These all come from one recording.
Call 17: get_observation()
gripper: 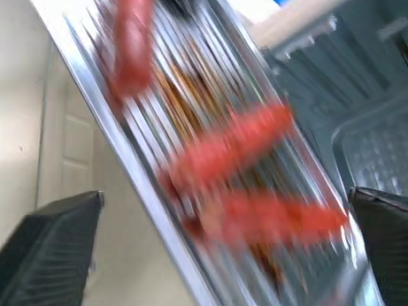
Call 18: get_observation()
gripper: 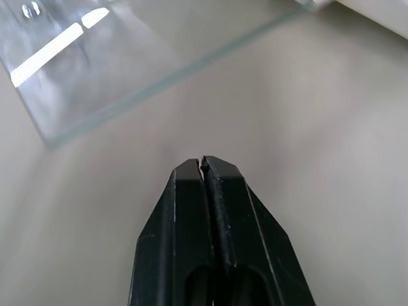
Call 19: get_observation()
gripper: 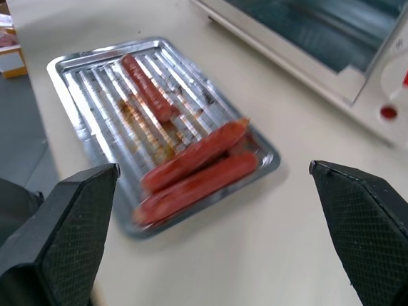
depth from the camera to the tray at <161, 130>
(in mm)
262 mm
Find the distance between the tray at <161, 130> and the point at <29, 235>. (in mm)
206 mm
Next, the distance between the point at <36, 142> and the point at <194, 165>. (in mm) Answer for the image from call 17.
98 mm
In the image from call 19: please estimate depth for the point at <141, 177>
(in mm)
223 mm
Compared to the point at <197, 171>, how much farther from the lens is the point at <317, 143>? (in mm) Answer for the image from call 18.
55 mm
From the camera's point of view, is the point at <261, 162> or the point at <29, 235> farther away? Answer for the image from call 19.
the point at <261, 162>
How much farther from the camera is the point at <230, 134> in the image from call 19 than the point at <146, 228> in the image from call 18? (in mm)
178 mm
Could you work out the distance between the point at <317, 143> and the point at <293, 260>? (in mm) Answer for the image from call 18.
85 mm
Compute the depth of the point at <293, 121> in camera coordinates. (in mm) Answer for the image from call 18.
143 mm
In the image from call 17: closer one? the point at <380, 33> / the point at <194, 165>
the point at <194, 165>
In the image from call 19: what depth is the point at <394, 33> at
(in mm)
221 mm
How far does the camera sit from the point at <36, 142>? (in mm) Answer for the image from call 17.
188 mm
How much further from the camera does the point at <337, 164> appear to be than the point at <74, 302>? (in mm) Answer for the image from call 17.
309 mm
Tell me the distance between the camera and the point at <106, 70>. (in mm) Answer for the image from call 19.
313 mm
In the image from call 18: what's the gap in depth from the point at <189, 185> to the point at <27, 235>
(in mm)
39 mm
